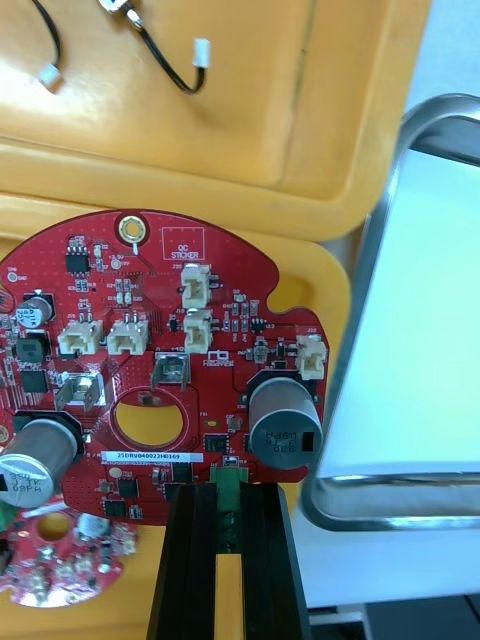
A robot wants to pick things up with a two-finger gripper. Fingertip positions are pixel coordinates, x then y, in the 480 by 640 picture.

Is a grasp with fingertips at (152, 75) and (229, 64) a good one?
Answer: Yes

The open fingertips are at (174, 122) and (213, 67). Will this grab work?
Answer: No

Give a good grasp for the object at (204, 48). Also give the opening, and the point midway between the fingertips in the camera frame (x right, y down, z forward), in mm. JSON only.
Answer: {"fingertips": [[160, 78], [223, 84]], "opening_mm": 27, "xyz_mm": [-16, -99, 169]}

